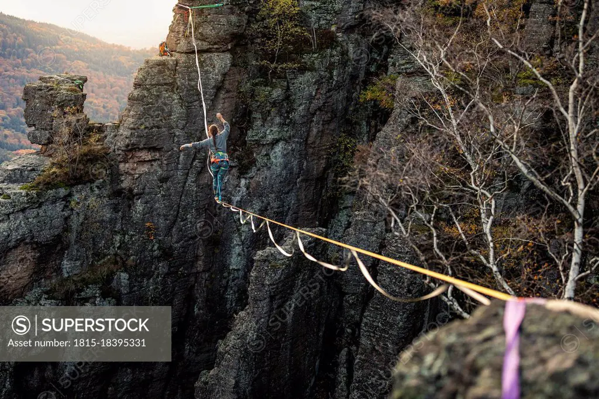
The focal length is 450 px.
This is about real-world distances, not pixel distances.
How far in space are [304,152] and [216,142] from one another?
889 centimetres

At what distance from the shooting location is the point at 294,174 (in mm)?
22906

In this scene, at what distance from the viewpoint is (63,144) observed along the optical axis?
20469mm

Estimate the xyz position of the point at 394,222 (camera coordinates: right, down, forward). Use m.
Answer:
(3.36, 0.82, 15.91)

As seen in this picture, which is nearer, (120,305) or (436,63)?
(436,63)

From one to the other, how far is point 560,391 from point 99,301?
20404 mm

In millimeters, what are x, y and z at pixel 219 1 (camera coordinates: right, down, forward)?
(-3744, -9284, 21141)

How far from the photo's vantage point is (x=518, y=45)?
12453 mm

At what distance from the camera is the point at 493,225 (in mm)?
14055

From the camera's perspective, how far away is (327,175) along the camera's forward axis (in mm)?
23906

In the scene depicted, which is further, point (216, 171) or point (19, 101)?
point (19, 101)

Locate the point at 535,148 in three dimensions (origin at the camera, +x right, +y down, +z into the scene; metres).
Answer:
(7.19, -1.54, 13.73)

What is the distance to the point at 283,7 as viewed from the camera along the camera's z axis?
22234 mm

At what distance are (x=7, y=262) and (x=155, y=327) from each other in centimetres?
690

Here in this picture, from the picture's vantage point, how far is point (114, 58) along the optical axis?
74.5 m

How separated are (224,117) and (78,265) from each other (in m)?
9.60

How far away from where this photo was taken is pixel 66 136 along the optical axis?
20.3 metres

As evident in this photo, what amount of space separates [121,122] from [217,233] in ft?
22.7

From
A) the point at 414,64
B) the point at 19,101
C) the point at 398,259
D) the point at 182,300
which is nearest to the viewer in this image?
the point at 398,259

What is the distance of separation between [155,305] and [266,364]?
8.87m

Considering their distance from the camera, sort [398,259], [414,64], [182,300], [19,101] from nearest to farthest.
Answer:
[398,259] < [414,64] < [182,300] < [19,101]

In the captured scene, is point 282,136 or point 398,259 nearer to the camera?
point 398,259

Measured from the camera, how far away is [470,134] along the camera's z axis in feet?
40.2
